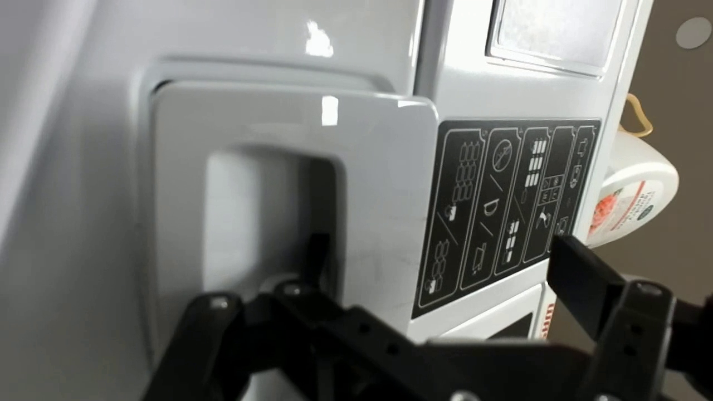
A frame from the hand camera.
Which one is closer to the lens, the spot at (648,206) or the spot at (232,249), in this image? spot at (232,249)
How far is the spot at (662,312) from me, looking through this camera? Give it in inches. Leave out the unit. 4.1
Need to know if the spot at (582,143) is further from the camera than the spot at (79,357). Yes.
Work out how far the spot at (197,263) is from the camera's viewpoint. Give it in inches. Leave out the unit. 4.8
Estimate the true distance between the spot at (232,249) and the spot at (648,206). Give it in inches. Leave out the unit. 20.0
So how far away from us is the spot at (289,54) in this picture? Give it in inches. Leave out the unit. 5.7
